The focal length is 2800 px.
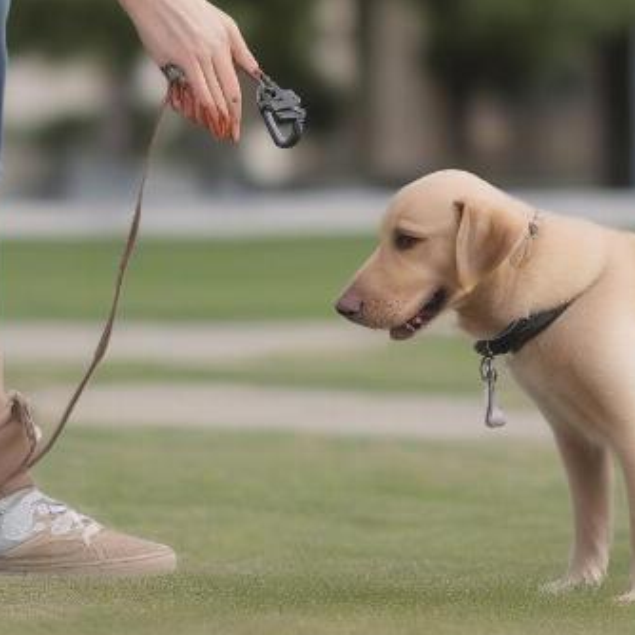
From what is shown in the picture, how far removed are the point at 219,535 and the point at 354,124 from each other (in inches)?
1199

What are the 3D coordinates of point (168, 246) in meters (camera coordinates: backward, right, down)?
(-25.33, -1.35, -0.64)

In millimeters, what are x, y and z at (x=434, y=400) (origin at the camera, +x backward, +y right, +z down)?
(-10166, 424, 300)

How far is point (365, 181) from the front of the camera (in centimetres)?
3658

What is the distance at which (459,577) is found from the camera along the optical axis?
5745 mm

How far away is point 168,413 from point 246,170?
28.3 meters

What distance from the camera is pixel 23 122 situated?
41.0 m

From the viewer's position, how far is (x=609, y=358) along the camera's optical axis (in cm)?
533

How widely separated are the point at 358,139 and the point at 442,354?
2382 centimetres

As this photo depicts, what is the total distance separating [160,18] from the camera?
5.25 m

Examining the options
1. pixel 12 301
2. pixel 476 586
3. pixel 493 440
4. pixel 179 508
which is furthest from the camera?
pixel 12 301

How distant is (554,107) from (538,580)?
35.1 m

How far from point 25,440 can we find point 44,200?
3223 cm

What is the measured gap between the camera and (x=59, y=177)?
3887cm

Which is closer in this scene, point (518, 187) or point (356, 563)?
point (356, 563)

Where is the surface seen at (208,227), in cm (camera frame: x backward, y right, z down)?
(-2923, -114, -94)

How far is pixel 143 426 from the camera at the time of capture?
29.8 feet

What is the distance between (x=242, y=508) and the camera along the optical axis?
22.8 feet

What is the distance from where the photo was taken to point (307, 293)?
1784 cm

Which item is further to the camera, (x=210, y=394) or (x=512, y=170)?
(x=512, y=170)

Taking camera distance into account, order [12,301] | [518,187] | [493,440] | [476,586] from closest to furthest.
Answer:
[476,586]
[493,440]
[12,301]
[518,187]

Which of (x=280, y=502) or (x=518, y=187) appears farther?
(x=518, y=187)

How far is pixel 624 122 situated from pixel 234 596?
3050cm
